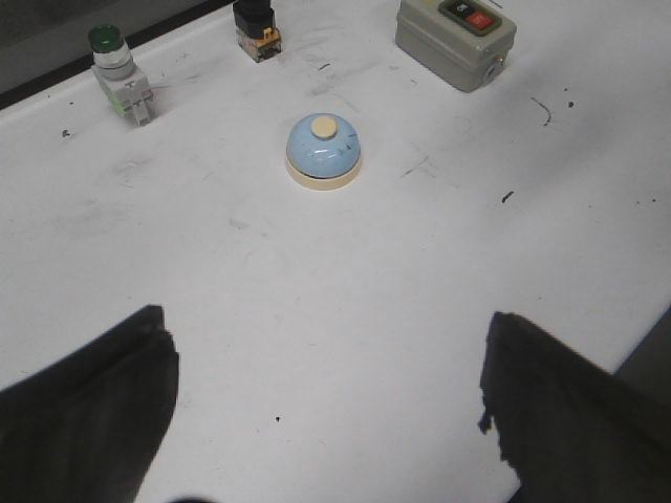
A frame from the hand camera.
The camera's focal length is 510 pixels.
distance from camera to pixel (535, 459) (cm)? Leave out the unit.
9.0
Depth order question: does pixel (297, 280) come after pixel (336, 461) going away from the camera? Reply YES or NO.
YES
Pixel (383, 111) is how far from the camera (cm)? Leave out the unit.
46.6
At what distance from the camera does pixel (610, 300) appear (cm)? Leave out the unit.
37.3
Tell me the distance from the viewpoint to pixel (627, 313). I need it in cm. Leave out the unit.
36.8
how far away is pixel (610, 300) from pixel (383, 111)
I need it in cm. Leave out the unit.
24.0
